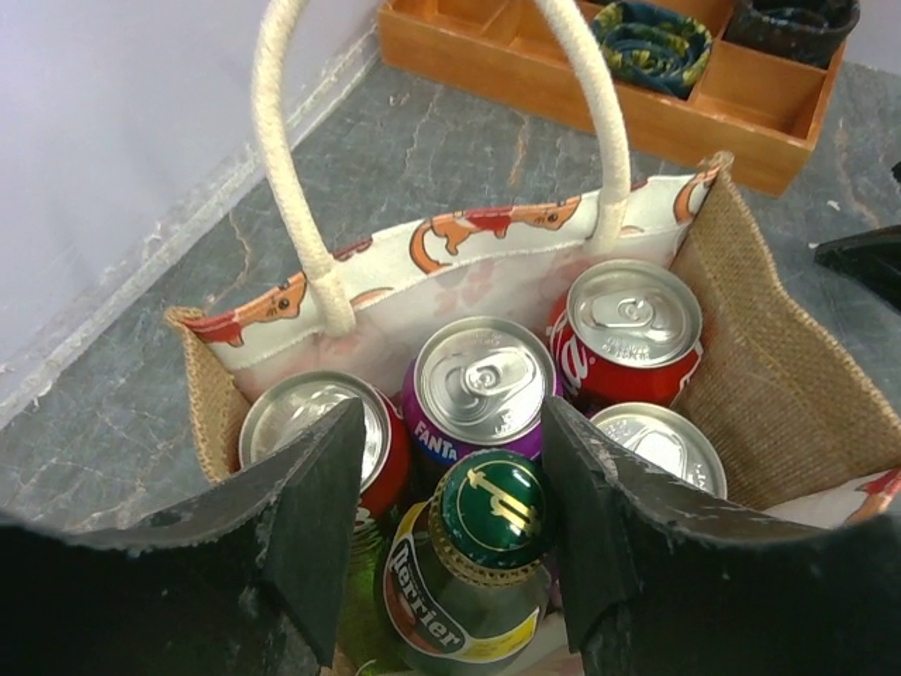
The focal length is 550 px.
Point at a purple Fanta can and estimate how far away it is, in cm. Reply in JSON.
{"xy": [476, 386], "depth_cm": 20.6}
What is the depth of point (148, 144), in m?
0.324
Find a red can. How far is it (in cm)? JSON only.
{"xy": [624, 334], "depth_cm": 21.6}
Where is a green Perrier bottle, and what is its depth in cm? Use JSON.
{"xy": [486, 534], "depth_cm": 11.0}
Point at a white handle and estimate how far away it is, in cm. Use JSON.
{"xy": [583, 41], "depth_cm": 16.3}
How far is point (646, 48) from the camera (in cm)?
42.7
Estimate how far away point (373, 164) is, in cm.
42.2
